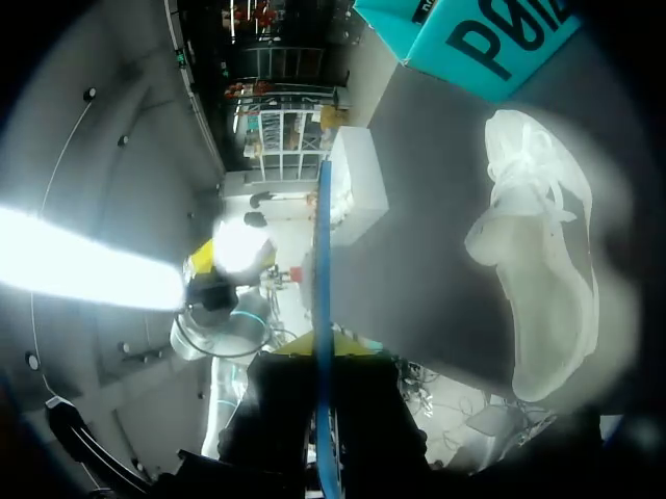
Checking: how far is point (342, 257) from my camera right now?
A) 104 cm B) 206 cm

A

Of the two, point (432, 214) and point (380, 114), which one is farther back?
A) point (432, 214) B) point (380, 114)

B

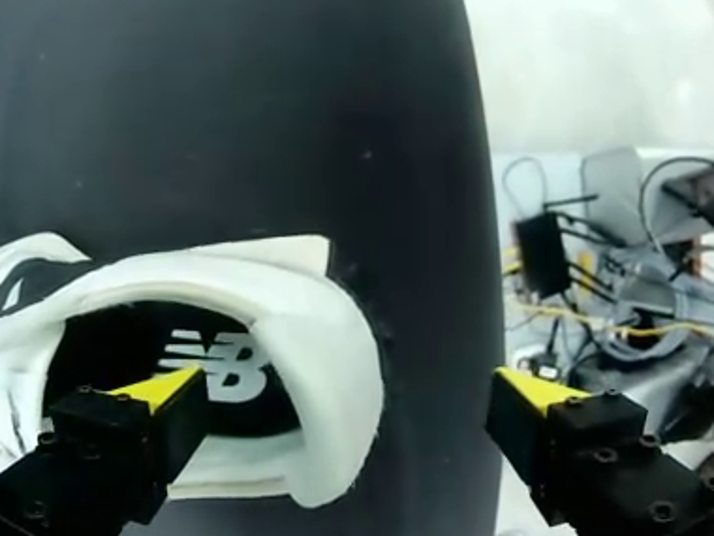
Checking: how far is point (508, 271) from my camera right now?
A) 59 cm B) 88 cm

B

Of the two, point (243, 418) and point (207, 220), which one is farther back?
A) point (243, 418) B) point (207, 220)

B

